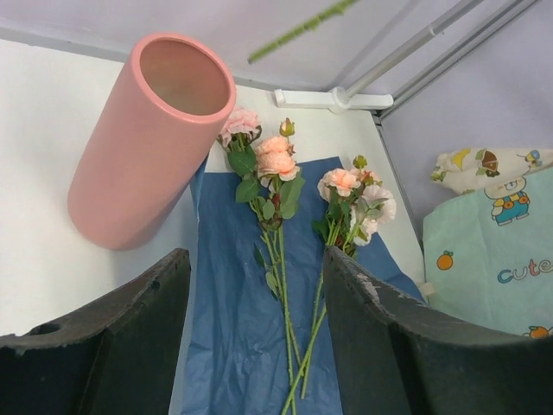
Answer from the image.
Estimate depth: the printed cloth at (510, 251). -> 66.2 cm.
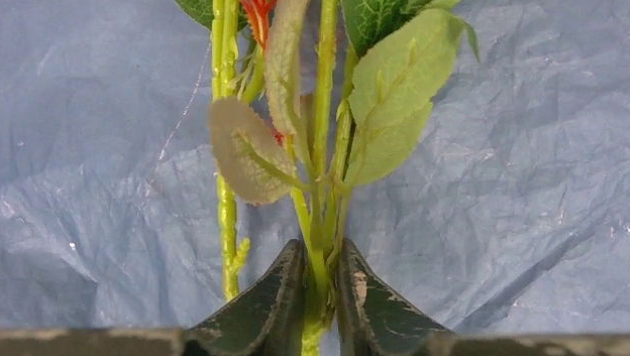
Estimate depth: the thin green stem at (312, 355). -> 13.9 cm.
